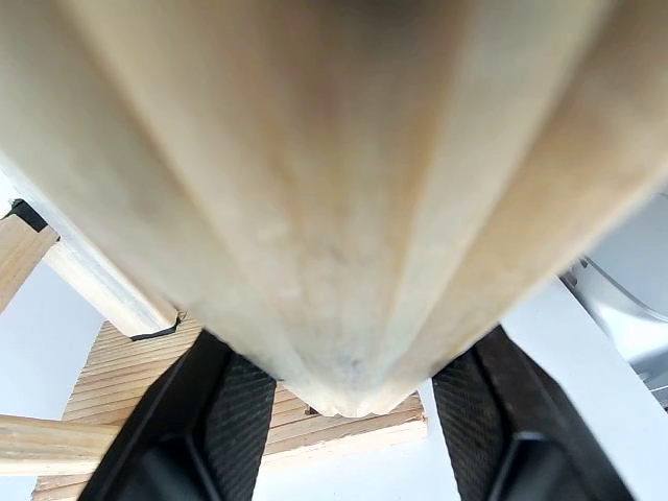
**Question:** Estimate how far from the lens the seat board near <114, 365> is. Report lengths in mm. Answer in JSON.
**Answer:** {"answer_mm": 240}

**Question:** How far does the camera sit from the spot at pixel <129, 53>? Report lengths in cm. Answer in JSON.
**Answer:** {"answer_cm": 3.2}

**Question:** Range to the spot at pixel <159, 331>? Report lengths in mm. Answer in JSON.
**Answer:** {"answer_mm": 244}

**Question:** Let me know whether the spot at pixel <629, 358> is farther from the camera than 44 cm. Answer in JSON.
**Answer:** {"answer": false}

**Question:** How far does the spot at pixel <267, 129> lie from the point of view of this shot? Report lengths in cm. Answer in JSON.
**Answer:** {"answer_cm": 3.5}

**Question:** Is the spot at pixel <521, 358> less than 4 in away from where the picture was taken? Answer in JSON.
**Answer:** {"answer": true}

